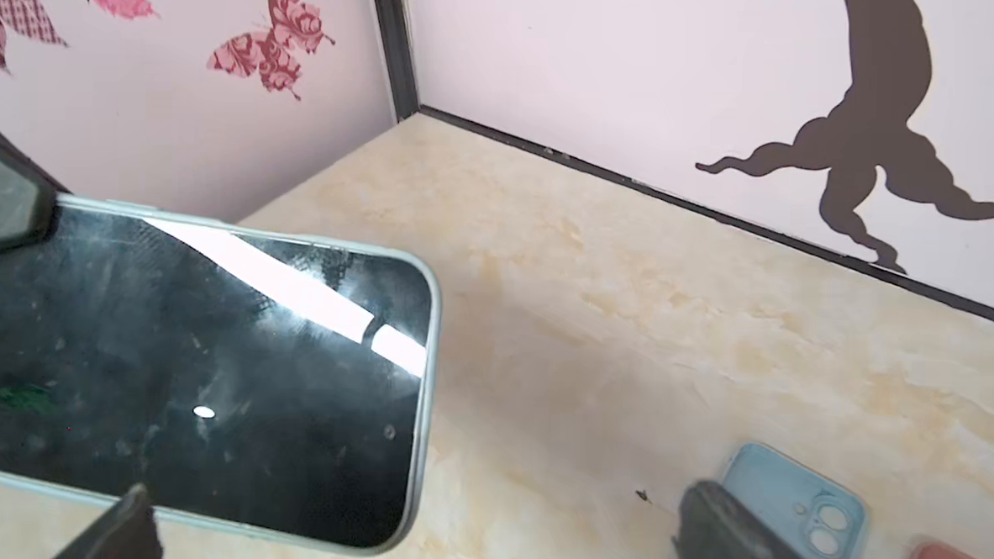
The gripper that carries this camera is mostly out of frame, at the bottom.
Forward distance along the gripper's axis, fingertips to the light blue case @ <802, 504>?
18.1 cm forward.
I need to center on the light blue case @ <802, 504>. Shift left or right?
That's right.
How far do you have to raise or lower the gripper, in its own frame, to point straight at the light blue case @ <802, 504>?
Move the gripper 23.4 cm down.
